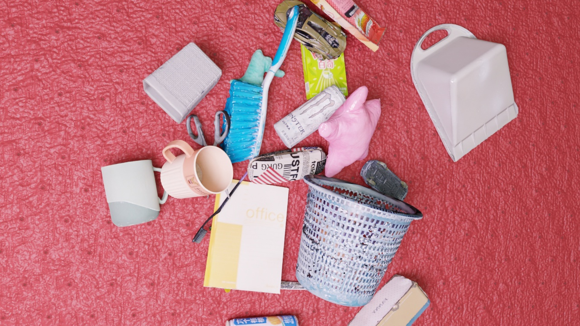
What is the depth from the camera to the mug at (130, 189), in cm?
73.7
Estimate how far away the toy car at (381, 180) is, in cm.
88.8
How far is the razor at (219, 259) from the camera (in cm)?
79.7
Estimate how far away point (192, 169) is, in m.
0.69
